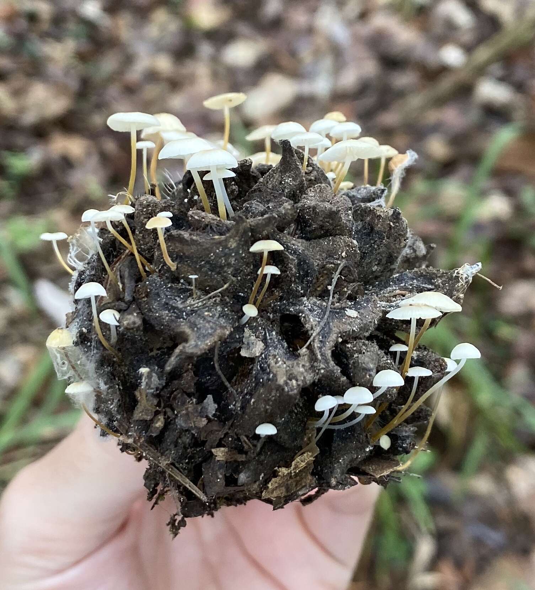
10 cm of clearance, enough for the decaying magnolia cone?
=> Yes.
Say how far the white mushroom located at (133, 128) is from the decaying magnolia cone located at (259, 328). Use cm.
=> It comes to 3.7 cm.
What distance is the white mushroom located at (133, 128) from the camera at? Use cm.
=> The depth is 10.3 cm.
Looking at this picture, how long is the white mushroom located at (133, 128)? Use cm.
=> Around 1.3 cm, longest side.
I'm about to grab the white mushroom located at (133, 128). How wide is it? Use cm.
=> roughly 0.7 cm
What is the depth value of the decaying magnolia cone? Use cm.
=> Roughly 9.4 cm from the viewpoint.
